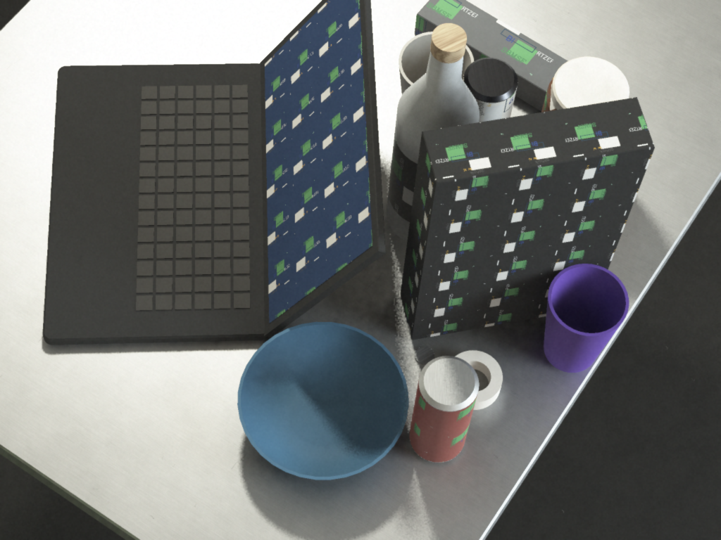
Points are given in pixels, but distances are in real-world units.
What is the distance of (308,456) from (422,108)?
13.48 inches

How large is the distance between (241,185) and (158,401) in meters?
0.244

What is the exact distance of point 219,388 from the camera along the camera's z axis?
58.52 inches

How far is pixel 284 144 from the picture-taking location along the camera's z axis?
1556 mm

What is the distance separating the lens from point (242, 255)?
1.540 m

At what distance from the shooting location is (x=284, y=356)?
1482 millimetres

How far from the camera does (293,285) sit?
1473 mm

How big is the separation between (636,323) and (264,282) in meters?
1.025

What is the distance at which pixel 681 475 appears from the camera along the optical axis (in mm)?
2291

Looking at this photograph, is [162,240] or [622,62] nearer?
[162,240]

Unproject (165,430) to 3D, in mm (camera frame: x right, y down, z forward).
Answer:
(-184, 152, 1464)

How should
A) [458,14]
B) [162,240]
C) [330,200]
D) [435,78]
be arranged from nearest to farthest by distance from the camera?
[435,78]
[330,200]
[162,240]
[458,14]

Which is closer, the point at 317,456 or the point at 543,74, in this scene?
the point at 317,456

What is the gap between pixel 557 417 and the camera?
1.486 metres

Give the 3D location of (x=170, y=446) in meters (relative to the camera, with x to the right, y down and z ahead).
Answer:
(-0.179, 0.166, 1.457)

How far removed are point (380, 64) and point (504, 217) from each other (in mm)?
396

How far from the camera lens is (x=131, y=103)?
1620mm
